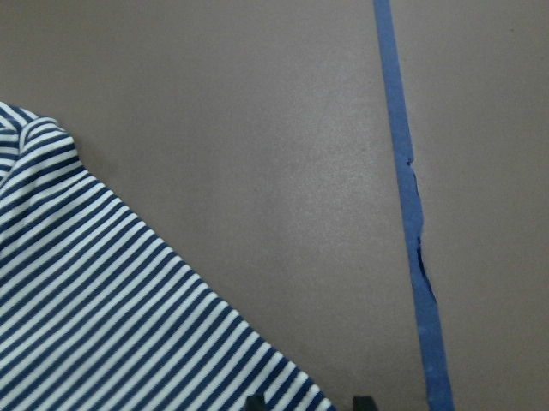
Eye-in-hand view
Which is farther out, the spot at pixel column 25, row 389 or the spot at pixel column 95, row 64?
1. the spot at pixel column 25, row 389
2. the spot at pixel column 95, row 64
Answer: 2. the spot at pixel column 95, row 64
Find the real distance, not the image one, between the spot at pixel column 265, row 248 and the spot at pixel column 400, row 193.
1. 13.1cm
2. 7.2cm
Answer: 2. 7.2cm
Next, the distance between the spot at pixel column 25, row 389 and the spot at pixel column 95, row 64.
1. 17.3cm
2. 11.1cm
Answer: 1. 17.3cm
